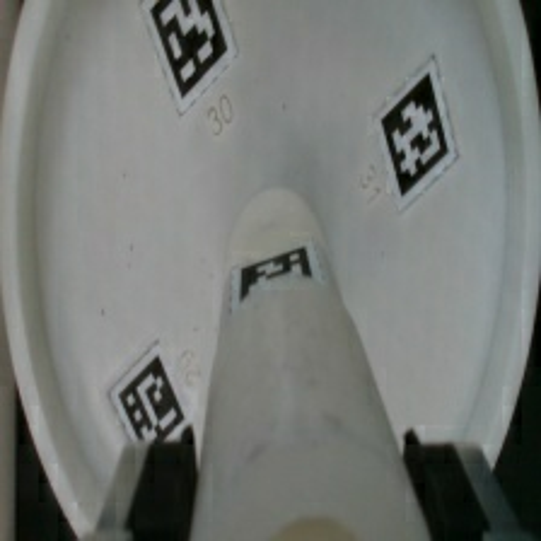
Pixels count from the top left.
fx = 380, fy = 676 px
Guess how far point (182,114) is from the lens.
Approx. 14.1cm

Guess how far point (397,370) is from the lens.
Approx. 16.3cm

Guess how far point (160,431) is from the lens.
Approx. 16.2cm

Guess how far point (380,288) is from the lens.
Approx. 15.6cm

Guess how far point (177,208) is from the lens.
Approx. 14.7cm

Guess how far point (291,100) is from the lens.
Approx. 14.2cm

